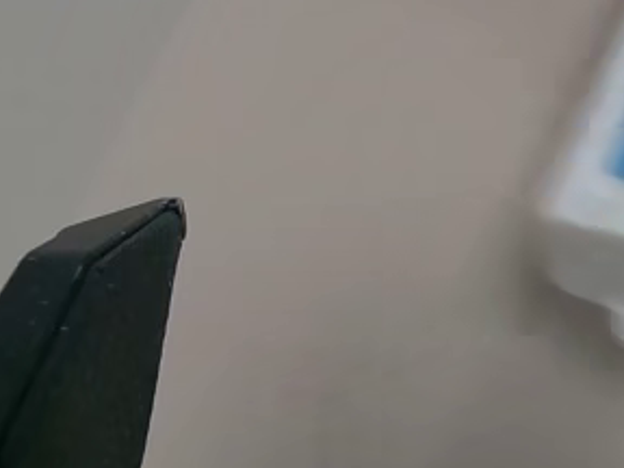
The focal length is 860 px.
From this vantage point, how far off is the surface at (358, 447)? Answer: Approximately 24cm.
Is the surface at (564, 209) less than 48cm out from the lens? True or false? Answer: True
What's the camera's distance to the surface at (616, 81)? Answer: Its depth is about 21cm.
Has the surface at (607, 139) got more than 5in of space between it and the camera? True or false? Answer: True
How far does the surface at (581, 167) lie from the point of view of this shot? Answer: The camera is 20cm from the surface at (581, 167).
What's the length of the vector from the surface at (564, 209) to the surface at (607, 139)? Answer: Around 2cm, point to point.
